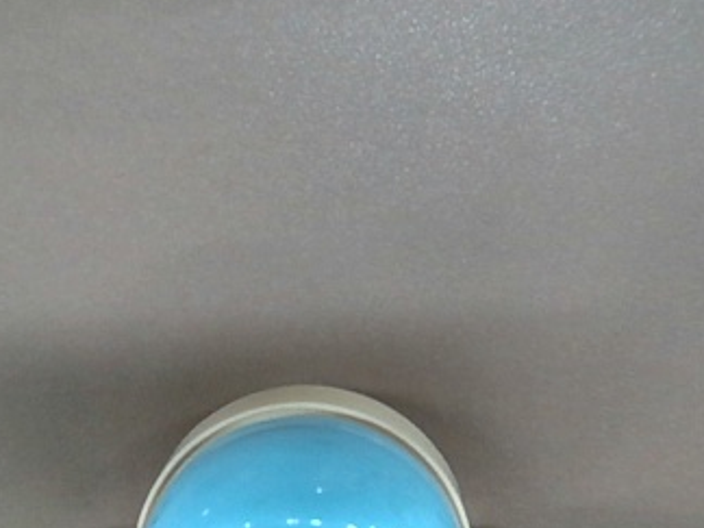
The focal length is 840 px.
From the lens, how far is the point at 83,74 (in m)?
0.16

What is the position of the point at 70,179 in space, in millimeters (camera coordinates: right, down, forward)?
(-53, -16, 160)

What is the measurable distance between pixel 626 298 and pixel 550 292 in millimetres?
15

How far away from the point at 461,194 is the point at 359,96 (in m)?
0.03

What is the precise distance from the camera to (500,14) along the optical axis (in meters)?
0.16

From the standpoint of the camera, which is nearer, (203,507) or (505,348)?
(203,507)

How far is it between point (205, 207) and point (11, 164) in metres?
0.04

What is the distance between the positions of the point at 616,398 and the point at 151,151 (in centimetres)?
10.1

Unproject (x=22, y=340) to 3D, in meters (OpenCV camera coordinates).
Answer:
(-0.063, 0.015, 0.162)

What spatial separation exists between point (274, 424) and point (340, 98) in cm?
6.1

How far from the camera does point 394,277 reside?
16.1cm

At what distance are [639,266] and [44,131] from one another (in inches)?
4.58

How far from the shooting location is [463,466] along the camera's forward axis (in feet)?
0.54

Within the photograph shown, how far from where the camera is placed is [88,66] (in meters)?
0.16

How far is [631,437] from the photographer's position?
163mm

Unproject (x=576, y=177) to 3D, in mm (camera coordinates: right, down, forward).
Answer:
(43, -17, 160)

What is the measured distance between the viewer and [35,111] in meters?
0.16

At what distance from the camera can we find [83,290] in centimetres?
16.2

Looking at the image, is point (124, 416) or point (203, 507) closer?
point (203, 507)

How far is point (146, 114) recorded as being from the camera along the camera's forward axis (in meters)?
0.16
